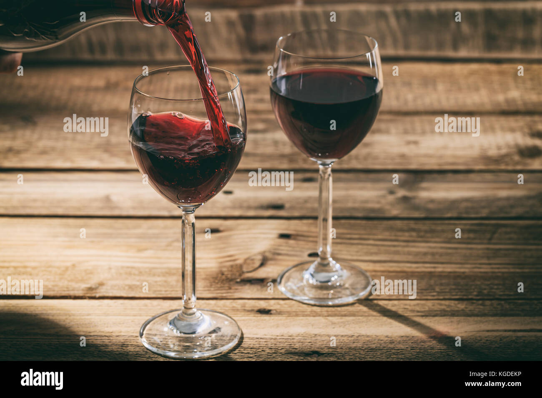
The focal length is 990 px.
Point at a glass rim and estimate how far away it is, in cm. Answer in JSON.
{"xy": [182, 67], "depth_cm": 66.0}
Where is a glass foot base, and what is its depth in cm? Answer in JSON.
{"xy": [193, 340], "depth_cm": 66.1}
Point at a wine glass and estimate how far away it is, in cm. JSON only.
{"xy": [186, 186], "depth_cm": 63.4}
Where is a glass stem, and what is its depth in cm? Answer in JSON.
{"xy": [189, 266], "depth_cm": 66.8}
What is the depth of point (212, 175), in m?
0.634
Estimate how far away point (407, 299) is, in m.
0.701
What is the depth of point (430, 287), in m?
0.714
